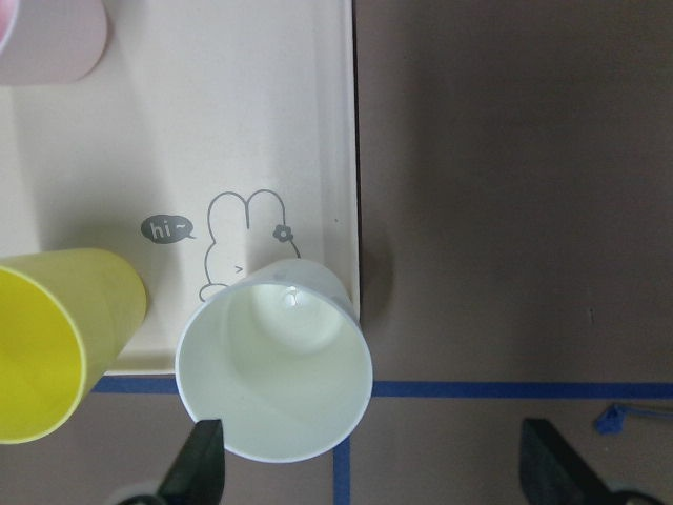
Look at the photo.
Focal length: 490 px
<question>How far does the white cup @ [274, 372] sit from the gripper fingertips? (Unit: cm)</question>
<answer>Around 10 cm, I'd say.</answer>
